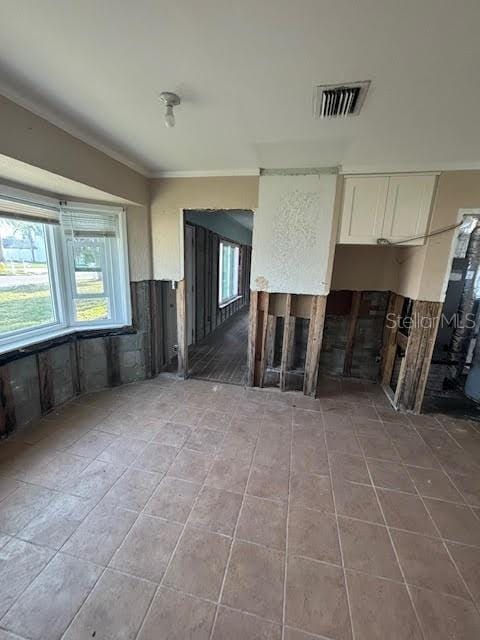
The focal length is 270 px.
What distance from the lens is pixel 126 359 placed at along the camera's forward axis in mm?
3260

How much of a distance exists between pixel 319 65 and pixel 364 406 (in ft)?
9.78

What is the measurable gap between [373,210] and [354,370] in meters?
2.15

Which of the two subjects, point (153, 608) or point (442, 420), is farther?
point (442, 420)

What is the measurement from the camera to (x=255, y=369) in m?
3.31

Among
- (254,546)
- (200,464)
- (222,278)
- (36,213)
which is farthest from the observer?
(222,278)

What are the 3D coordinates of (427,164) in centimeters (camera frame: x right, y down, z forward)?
(172, -142, 245)

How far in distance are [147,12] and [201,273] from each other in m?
3.88

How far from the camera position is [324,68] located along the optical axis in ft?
4.50

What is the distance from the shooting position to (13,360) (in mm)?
2258

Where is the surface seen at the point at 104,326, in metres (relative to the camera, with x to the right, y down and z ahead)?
(-1.59, 0.08, 3.13)

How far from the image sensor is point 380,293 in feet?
11.7

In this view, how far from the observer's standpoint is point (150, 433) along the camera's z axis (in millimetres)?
2396

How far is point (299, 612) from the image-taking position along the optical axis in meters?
1.21

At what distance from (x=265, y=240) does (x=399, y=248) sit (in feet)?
5.55

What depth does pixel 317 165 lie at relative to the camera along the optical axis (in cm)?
259

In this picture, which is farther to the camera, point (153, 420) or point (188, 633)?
point (153, 420)

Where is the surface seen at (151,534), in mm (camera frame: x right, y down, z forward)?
(-505, 1224, 1527)

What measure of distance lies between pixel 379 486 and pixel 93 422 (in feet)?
8.08

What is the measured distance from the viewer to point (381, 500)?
181 centimetres

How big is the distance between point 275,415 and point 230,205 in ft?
7.60

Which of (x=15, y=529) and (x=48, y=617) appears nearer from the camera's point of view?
(x=48, y=617)

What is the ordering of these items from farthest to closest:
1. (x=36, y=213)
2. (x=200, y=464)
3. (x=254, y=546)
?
1. (x=36, y=213)
2. (x=200, y=464)
3. (x=254, y=546)
